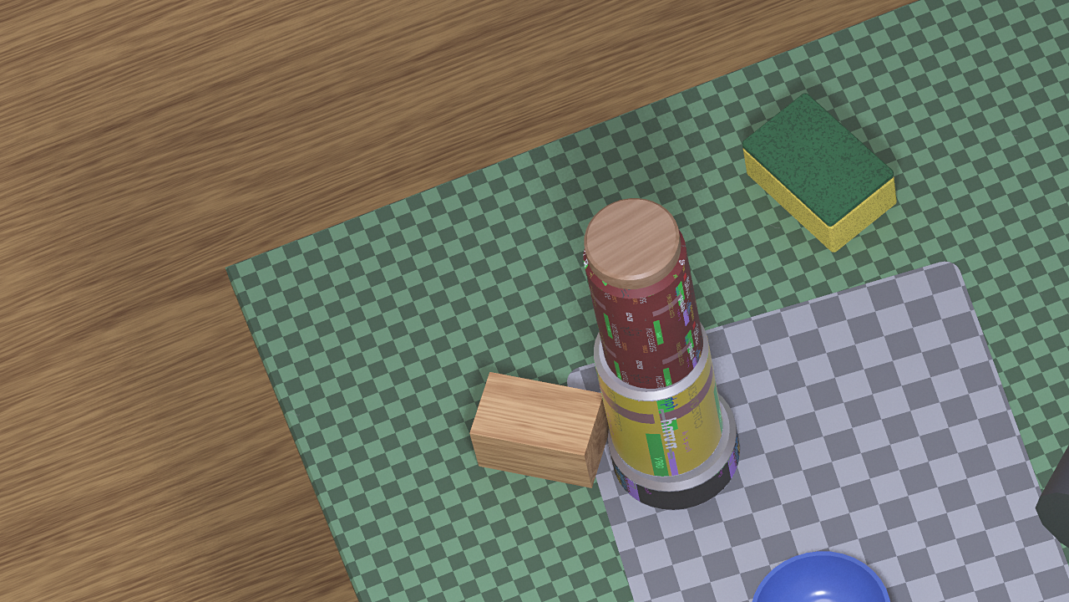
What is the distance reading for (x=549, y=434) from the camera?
3093 millimetres

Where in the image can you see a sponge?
(819,172)

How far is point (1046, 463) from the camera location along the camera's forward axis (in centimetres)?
308.9

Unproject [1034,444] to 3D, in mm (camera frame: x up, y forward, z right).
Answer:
(-94, 3097, 329)

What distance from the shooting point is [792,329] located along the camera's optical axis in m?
3.163

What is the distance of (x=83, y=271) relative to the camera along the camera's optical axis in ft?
13.113

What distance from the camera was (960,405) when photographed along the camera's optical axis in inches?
122.74

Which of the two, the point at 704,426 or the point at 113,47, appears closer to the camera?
the point at 704,426

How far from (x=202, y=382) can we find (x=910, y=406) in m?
0.961

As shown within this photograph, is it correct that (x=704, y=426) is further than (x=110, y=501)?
No

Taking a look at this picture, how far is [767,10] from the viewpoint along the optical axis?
404.6cm

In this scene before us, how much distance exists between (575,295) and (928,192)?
0.250 metres

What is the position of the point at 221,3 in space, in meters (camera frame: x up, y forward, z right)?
(0.260, 4.121, -0.274)

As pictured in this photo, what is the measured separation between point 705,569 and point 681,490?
54mm

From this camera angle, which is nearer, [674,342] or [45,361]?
[674,342]

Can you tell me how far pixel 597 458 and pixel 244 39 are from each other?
1073mm

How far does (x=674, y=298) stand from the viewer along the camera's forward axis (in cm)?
290.1

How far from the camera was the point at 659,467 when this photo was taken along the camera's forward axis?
3.063 metres
